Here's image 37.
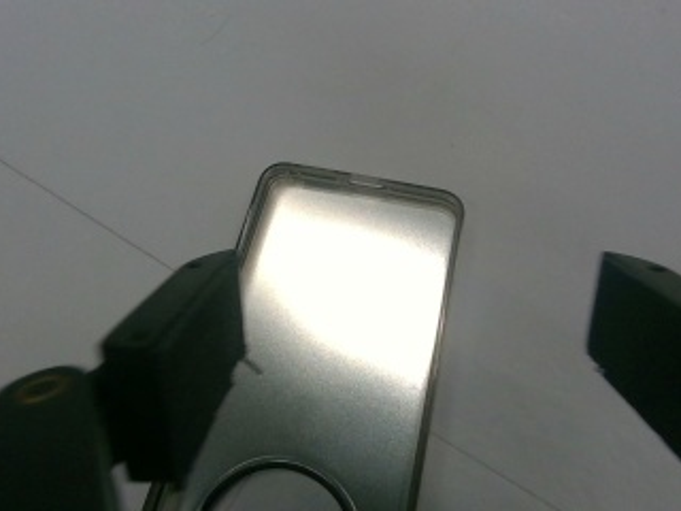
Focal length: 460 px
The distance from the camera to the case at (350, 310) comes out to 16.9 centimetres.
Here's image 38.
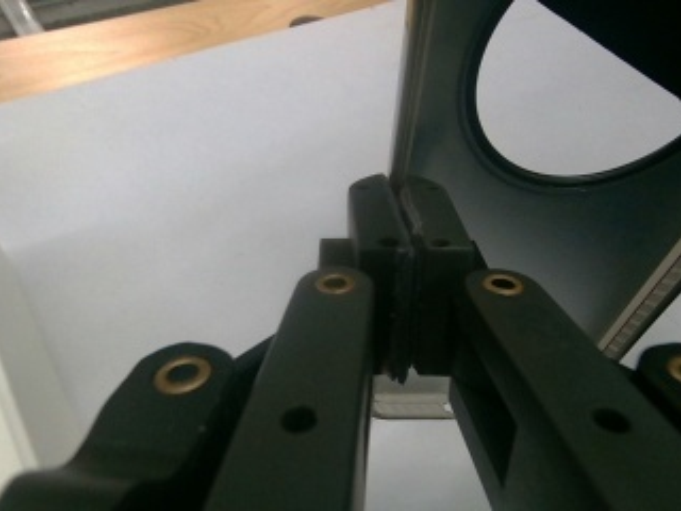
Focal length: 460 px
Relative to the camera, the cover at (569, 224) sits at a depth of 14.2 centimetres.
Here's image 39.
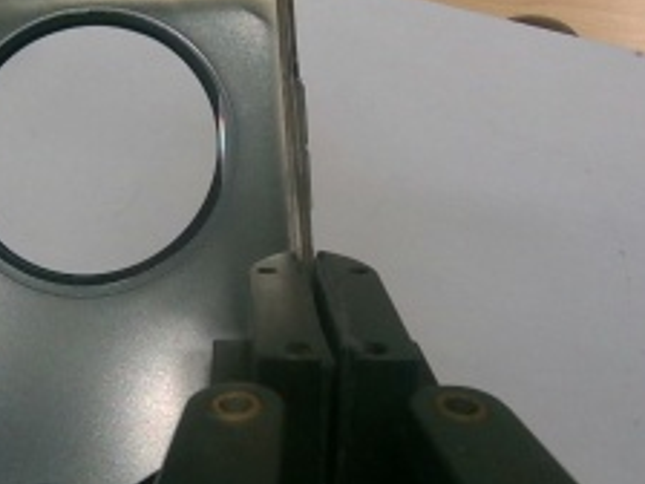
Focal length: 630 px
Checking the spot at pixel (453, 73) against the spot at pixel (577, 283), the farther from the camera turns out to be the spot at pixel (453, 73).
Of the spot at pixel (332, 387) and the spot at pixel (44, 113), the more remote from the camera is the spot at pixel (44, 113).
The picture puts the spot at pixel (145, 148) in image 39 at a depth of 30.7 centimetres.
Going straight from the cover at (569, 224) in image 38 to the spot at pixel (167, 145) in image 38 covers 25.7 centimetres.
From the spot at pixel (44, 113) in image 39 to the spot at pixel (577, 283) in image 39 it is 27.0 centimetres.
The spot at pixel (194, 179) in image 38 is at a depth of 29.5 centimetres.
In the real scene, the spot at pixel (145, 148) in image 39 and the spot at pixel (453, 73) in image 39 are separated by 16.0 centimetres, point to point.
